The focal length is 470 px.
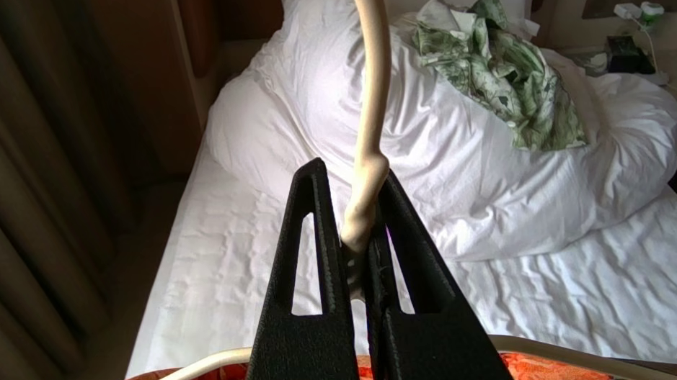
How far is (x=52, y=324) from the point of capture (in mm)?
1405

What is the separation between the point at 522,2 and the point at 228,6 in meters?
0.961

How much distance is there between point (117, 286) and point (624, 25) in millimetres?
2110

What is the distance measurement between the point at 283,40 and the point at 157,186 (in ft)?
4.162

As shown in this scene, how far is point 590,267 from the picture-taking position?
95.9 cm

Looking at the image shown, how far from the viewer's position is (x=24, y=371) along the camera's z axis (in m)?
1.255

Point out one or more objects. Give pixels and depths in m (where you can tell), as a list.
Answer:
- bunched white duvet (487,168): 0.931 m
- crumpled green-and-white patterned cloth (497,70): 0.930 m
- hanger (369,109)

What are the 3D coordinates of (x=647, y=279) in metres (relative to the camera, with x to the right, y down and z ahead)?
(0.583, 0.171, 0.926)

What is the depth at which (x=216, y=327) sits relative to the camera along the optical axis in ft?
2.932

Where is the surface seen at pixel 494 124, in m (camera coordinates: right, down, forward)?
(0.293, -0.125, 0.915)

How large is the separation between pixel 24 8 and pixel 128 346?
1.202 m

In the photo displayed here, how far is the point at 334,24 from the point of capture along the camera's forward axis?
3.229 ft

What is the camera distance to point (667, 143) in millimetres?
1073

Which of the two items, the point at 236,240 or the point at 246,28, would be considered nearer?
the point at 236,240

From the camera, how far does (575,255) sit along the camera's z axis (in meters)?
0.984

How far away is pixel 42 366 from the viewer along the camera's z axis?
4.445 ft

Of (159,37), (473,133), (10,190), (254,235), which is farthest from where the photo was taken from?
(159,37)

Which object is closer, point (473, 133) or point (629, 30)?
point (473, 133)
